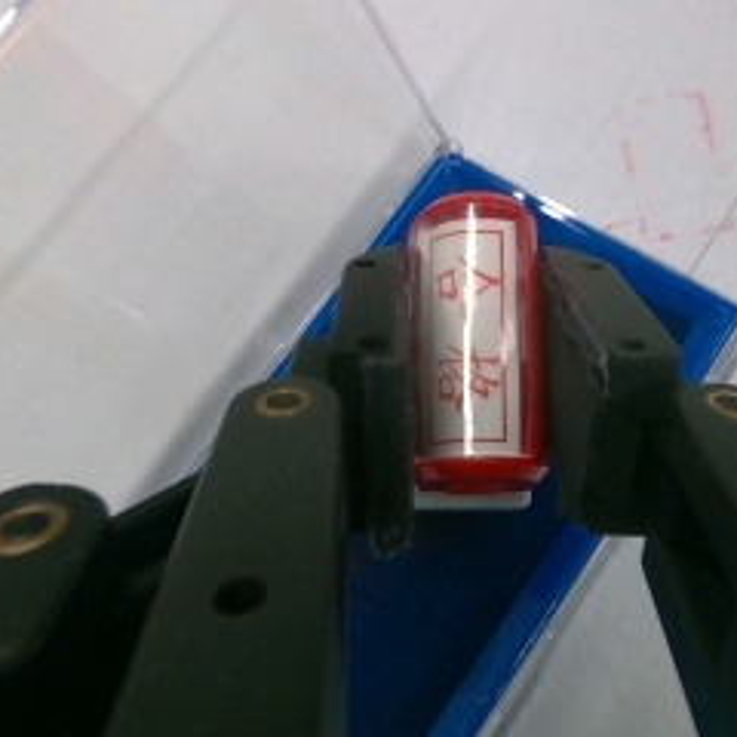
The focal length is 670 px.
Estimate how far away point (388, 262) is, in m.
0.109
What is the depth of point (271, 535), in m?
0.060
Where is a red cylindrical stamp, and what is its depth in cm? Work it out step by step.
Location: (474, 274)
Endpoints: (473, 191), (481, 492)
Apparent size = √((481 − 473)² + (492 − 191)²) = 301 px
Real size ≈ 4.9 cm
Depth = focal length × real size ÷ apparent size = 670 × 4.9 ÷ 301 = 10.9 cm
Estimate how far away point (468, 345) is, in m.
0.104
